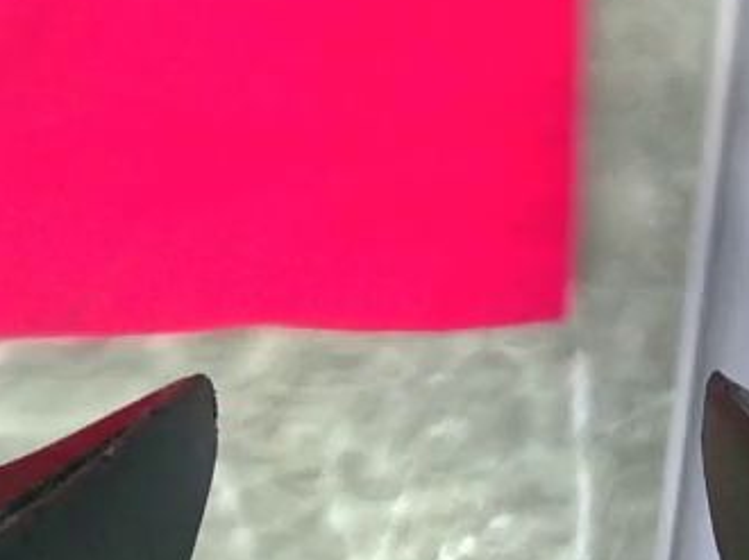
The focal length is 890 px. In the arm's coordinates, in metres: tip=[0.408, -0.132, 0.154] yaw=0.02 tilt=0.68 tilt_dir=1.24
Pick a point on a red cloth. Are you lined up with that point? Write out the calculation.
Red cloth: pixel (132, 37)
Spot straight below the gripper: (359, 255)
Gap right in the image ≈ -0.058 m
Gap up in the image ≈ 0.062 m
Image right, in the arm's axes = (cos(yaw), sin(yaw)) = (cos(0.02), sin(0.02)) = (1.000, 0.020)
Image up, in the arm's axes = (-sin(yaw), cos(yaw)) = (-0.020, 1.000)
Move = gap right × image right + gap up × image up = -0.058 × (1.000, 0.020) + 0.062 × (-0.020, 1.000) = (-0.059, 0.061) m
Goal = tip + move = (0.408, -0.132) + (-0.059, 0.061) = (0.349, -0.071) m
Distance to move = √((-0.059)² + 0.061²) = 0.085 m
Lined up (within 0.02 m)? 0.085 ≥ 0.02, so no
